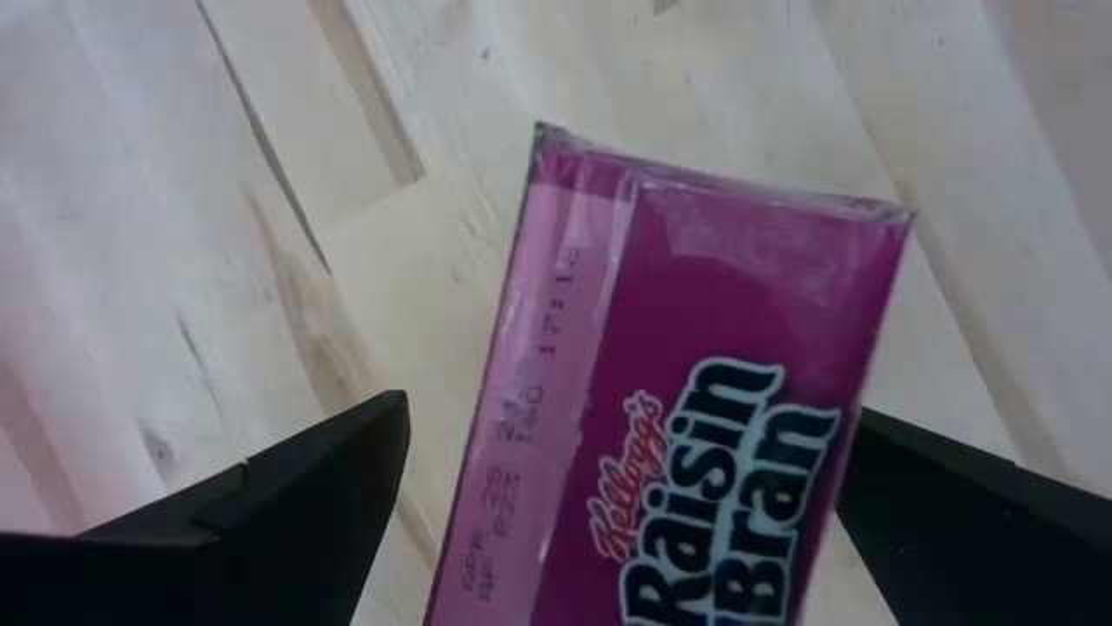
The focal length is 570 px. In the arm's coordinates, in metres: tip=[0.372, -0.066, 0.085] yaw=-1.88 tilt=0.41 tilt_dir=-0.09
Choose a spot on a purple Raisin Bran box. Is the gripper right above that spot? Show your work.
Purple Raisin Bran box: at (697, 289)
Where the gripper would land: (612, 416)
Offset right in the image ≈ 0.009 m
Offset up in the image ≈ 0.020 m
Image right, in the arm's axes = (cos(yaw), sin(yaw)) = (cos(-1.88), sin(-1.88)) = (-0.304, -0.953)
Image up, in the arm's axes = (-sin(yaw), cos(yaw)) = (0.953, -0.304)
Move = offset right × image right + offset up × image up = 0.009 × (-0.304, -0.953) + 0.020 × (0.953, -0.304) = (0.016, -0.015) m
Target = tip + move = (0.372, -0.066) + (0.016, -0.015) = (0.388, -0.081) m
Distance to move = √(0.016² + (-0.015)²) = 0.022 m
Lined up (within 0.02 m)? 0.022 ≥ 0.02, so no
